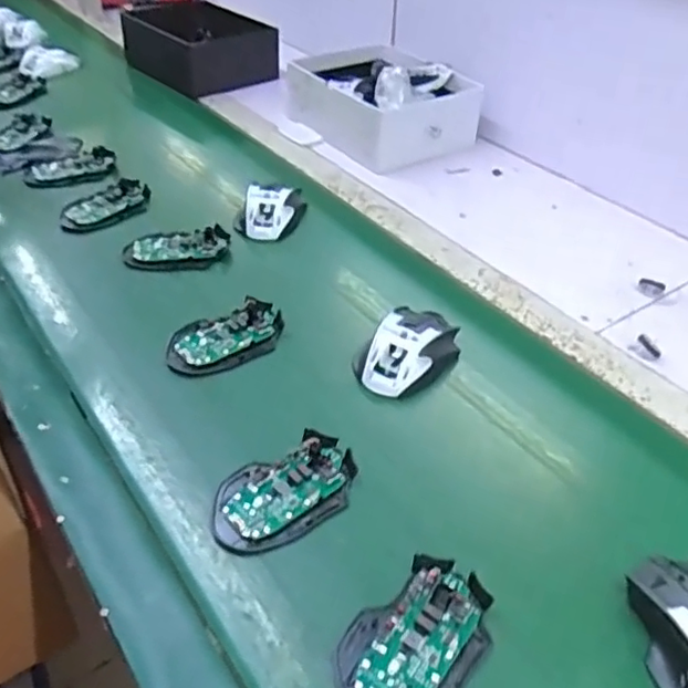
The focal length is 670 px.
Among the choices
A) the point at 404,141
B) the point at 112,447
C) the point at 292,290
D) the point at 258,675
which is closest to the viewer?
the point at 258,675

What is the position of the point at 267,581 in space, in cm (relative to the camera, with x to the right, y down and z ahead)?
(-5.3, 16.3, 46.1)

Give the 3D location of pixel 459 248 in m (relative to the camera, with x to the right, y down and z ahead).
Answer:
(0.136, -0.112, 0.788)

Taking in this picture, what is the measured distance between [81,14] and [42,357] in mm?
1171

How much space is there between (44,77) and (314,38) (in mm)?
480

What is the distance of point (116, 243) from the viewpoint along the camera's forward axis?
2.540ft

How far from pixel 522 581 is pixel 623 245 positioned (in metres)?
0.492

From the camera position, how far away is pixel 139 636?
42.2 centimetres

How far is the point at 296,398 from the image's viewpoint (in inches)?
23.26

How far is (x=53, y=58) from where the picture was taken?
1.180m

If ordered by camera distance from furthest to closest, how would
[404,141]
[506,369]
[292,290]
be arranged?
1. [404,141]
2. [292,290]
3. [506,369]

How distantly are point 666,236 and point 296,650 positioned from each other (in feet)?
2.199

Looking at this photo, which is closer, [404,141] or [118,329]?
[118,329]

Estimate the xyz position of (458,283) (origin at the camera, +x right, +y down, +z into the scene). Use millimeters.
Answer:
(124, -65, 730)

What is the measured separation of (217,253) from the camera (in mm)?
750

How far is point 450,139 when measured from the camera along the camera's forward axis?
96.7 centimetres

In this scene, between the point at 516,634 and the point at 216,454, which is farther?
the point at 216,454

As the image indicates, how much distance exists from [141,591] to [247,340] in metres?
0.259

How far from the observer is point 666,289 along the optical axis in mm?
740

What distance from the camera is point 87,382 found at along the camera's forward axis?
59.6cm

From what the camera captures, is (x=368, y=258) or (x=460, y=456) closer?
(x=460, y=456)

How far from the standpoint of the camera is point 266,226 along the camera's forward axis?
2.583ft

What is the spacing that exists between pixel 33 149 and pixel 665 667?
953mm
